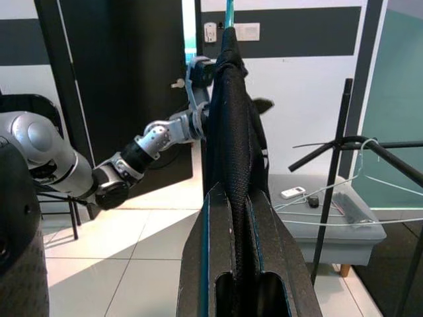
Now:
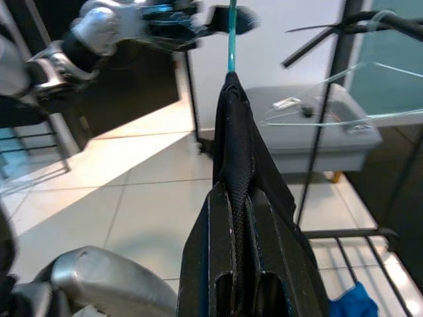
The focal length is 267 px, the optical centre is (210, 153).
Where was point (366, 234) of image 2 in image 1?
out of view
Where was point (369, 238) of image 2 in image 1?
out of view
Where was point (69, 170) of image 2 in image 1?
[77, 237]
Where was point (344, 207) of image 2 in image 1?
[354, 304]
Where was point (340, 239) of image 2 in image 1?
out of view
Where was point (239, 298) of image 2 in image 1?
on the gripper
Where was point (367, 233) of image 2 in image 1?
out of view
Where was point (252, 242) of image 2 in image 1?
on the gripper
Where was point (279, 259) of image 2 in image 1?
on the gripper
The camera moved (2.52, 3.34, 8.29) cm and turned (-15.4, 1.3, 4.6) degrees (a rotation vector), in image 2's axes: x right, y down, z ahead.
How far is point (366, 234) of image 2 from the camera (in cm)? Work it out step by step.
In image 1: out of view, so can't triangulate
Estimated depth ≈ 98.3 cm
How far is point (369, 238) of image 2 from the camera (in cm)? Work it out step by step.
In image 1: out of view, so can't triangulate
Estimated depth ≈ 100.9 cm
